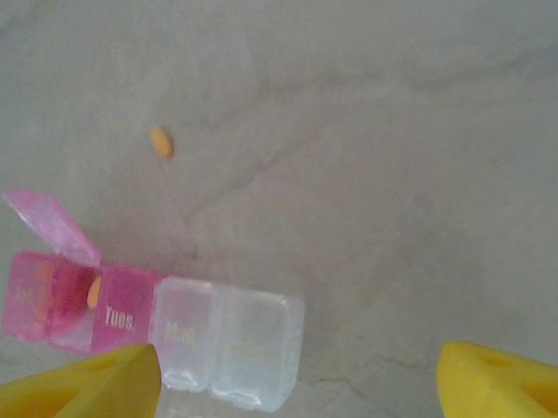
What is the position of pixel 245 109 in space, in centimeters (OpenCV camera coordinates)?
(-1.5, -4.5, 17.7)

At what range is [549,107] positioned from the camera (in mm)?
132

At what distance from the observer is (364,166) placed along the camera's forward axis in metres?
0.15

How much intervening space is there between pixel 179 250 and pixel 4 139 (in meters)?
0.14

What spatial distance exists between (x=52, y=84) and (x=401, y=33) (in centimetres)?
19.3

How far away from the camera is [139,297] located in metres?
0.16

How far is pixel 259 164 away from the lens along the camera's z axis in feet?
0.56

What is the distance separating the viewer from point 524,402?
0.200 ft

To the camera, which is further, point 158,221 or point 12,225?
point 12,225

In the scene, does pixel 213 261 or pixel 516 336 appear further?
pixel 213 261

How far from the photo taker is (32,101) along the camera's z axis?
0.23 m

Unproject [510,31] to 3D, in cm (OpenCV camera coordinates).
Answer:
(8.5, -6.5, 14.0)

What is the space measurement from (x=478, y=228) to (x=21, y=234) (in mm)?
232

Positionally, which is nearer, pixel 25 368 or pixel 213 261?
pixel 213 261

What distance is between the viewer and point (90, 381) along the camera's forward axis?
0.07m

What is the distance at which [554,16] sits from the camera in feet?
0.44

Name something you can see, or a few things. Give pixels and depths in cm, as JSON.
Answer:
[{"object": "pill organiser", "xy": [175, 330], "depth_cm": 15.2}]

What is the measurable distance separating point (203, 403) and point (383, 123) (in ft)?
0.46
